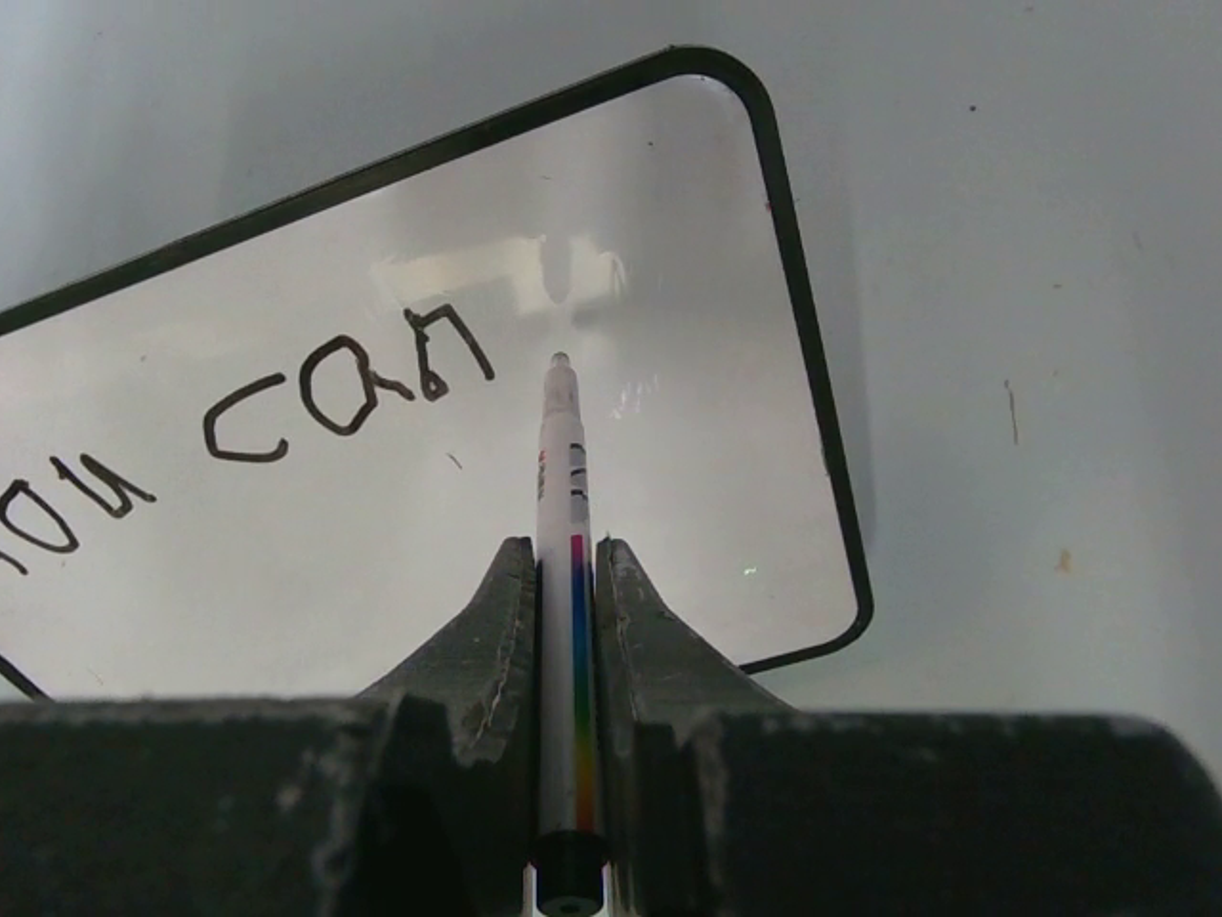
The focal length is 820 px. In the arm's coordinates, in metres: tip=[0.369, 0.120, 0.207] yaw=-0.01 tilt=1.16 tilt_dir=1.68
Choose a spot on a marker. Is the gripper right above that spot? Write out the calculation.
Marker: pixel (571, 851)
Where the gripper would land: (573, 555)
Error right in the image ≈ 0.015 m
Error up in the image ≈ -0.039 m
Image right, in the arm's axes = (cos(yaw), sin(yaw)) = (cos(-0.01), sin(-0.01)) = (1.000, -0.010)
Image up, in the arm's axes = (-sin(yaw), cos(yaw)) = (0.010, 1.000)
Move = error right × image right + error up × image up = 0.015 × (1.000, -0.010) + (-0.039) × (0.010, 1.000) = (0.015, -0.039) m
New position = tip + move = (0.369, 0.120) + (0.015, -0.039) = (0.384, 0.081) m
Distance to move = √(0.015² + (-0.039)²) = 0.042 m
Lined up (within 0.02 m)? 0.042 ≥ 0.02, so no
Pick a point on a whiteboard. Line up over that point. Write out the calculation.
Whiteboard: pixel (207, 449)
Where the gripper would land: (573, 555)
Error right in the image ≈ -0.122 m
Error up in the image ≈ 0.042 m
Image right, in the arm's axes = (cos(yaw), sin(yaw)) = (cos(-0.01), sin(-0.01)) = (1.000, -0.010)
Image up, in the arm's axes = (-sin(yaw), cos(yaw)) = (0.010, 1.000)
Move = error right × image right + error up × image up = -0.122 × (1.000, -0.010) + 0.042 × (0.010, 1.000) = (-0.122, 0.043) m
New position = tip + move = (0.369, 0.120) + (-0.122, 0.043) = (0.247, 0.163) m
Distance to move = √((-0.122)² + 0.043²) = 0.129 m
Already lined up (within 0.02 m)? 0.129 ≥ 0.02, so no
